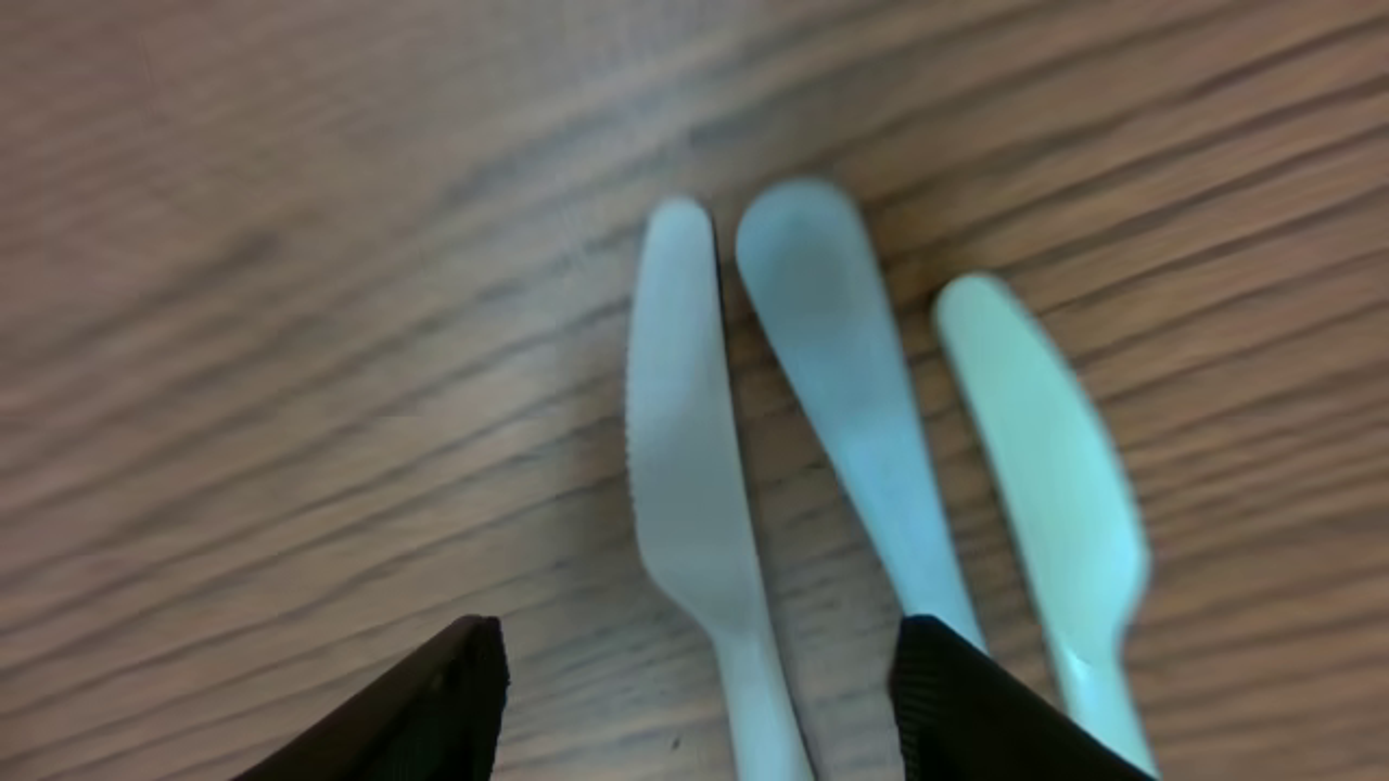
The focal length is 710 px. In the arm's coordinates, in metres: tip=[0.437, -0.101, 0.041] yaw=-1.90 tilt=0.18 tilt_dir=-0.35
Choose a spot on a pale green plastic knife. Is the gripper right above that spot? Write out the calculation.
Pale green plastic knife: at (1053, 458)
Spot straight below the gripper: (687, 508)
Offset right in the image: about 0.070 m
Offset up in the image: about 0.012 m
Image right, in the arm's axes = (cos(yaw), sin(yaw)) = (cos(-1.90), sin(-1.90)) = (-0.323, -0.946)
Image up, in the arm's axes = (-sin(yaw), cos(yaw)) = (0.946, -0.323)
Move = offset right * image right + offset up * image up = 0.070 * (-0.323, -0.946) + 0.012 * (0.946, -0.323) = (-0.011, -0.070) m
Goal = tip + move = (0.437, -0.101) + (-0.011, -0.070) = (0.426, -0.171) m
Length of the move = sqrt((-0.011)^2 + (-0.070)^2) = 0.071 m
Lined up (within 0.02 m)? 0.071 >= 0.02, so no
